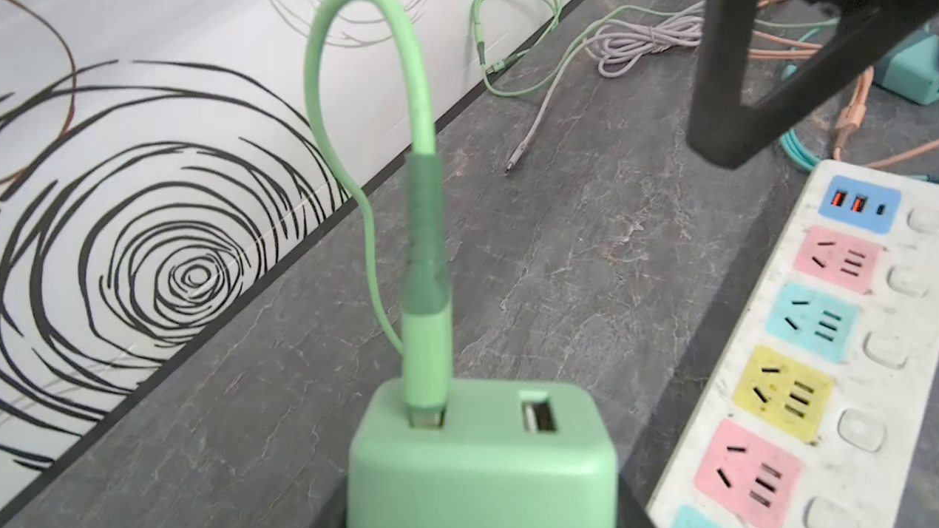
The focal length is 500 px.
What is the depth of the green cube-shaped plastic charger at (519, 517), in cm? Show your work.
Real span: about 3.9 cm
Endpoints: (348, 513), (615, 520)
Span in pixels = sqrt((615 - 348)^2 + (520 - 513)^2) = 267 px
Distance from the camera = focal length * real span / span in pixels = 500 * 3.9 / 267 = 7.3 cm
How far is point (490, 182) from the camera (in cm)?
42.7
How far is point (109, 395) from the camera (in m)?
0.394
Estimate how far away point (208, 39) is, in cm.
37.6
